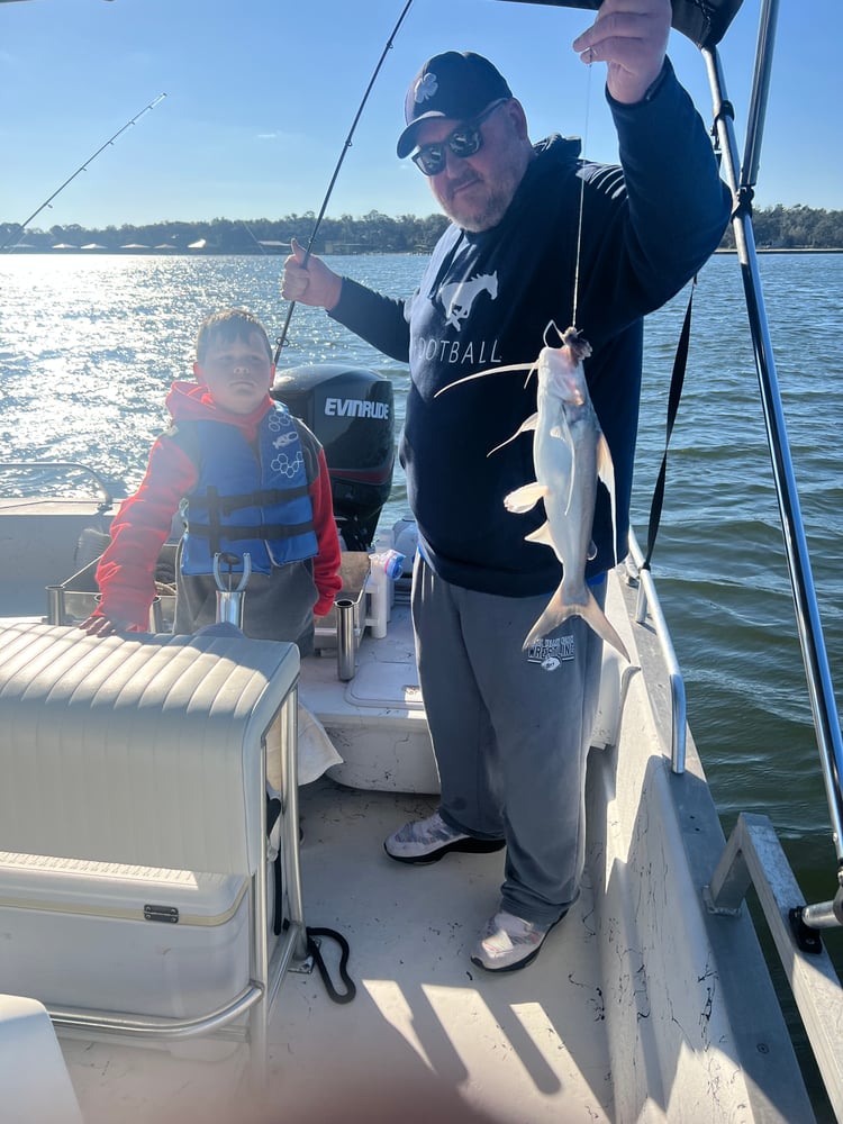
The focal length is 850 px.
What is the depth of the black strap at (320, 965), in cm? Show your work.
Edges: (324, 927), (337, 1004)
Physical size ≈ 22.4 cm
Size in the image = √((337 − 324)² + (1004 − 927)²) = 78 px
Depth = focal length × physical size ÷ size in the image = 850 × 22.4 ÷ 78 = 244.1 cm
